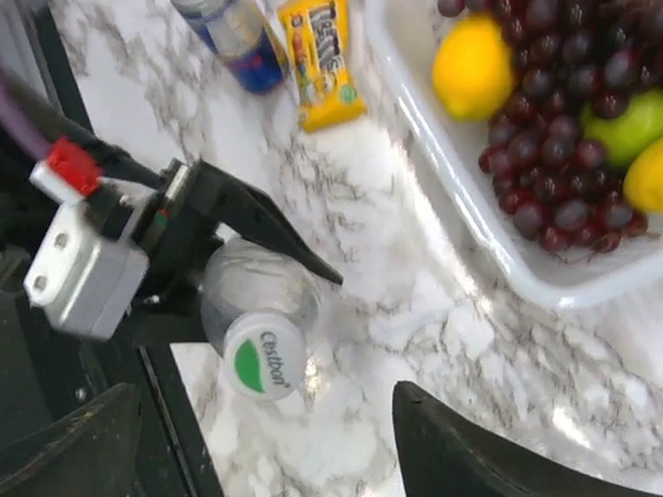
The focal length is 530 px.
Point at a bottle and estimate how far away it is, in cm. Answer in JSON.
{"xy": [233, 27], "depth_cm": 40.8}
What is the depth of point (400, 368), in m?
0.442
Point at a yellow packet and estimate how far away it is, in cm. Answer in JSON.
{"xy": [314, 23], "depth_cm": 46.9}
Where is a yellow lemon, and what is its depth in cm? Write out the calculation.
Location: (473, 73)
Edges: (454, 28), (491, 113)
Apparent size = √((491 − 454)² + (113 − 28)²) = 93 px
Real size ≈ 6.6 cm
Depth = focal length × real size / apparent size = 530 × 6.6 / 93 = 37.6 cm
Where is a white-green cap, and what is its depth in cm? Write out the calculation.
Location: (263, 344)
Edges: (264, 311), (264, 399)
Apparent size = 399 − 311 = 88 px
Real size ≈ 3.3 cm
Depth = focal length × real size / apparent size = 530 × 3.3 / 88 = 19.9 cm
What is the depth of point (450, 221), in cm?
43.6
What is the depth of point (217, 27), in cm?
40.0
